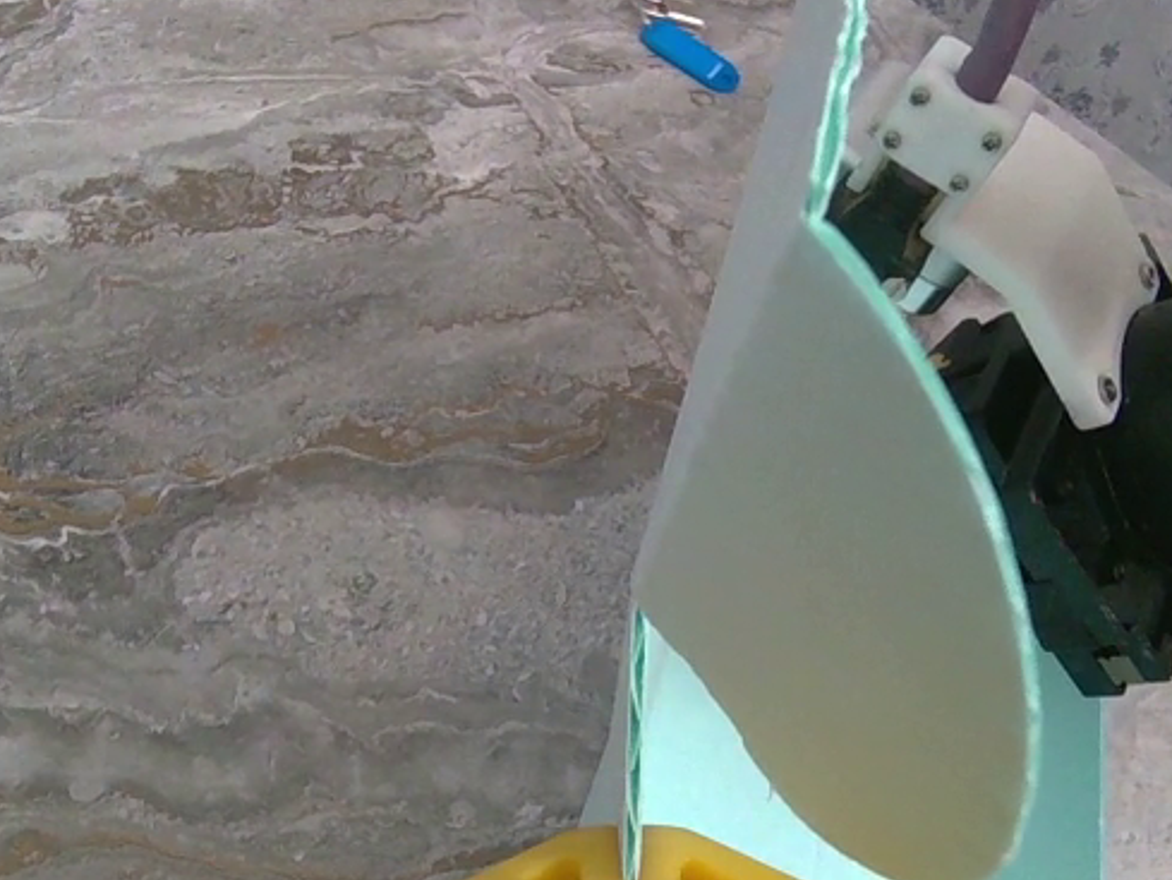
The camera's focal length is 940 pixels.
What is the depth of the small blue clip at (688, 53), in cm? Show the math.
Physical span ~ 4.7 cm
Edges: (646, 26), (736, 85)
Span in pixels = sqrt((736 - 646)**2 + (85 - 26)**2) = 108 px
Depth = focal length * physical span / span in pixels = 940 * 4.7 / 108 = 40.9 cm
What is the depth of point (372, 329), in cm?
27.0
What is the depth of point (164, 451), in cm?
22.6
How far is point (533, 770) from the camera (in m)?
0.22
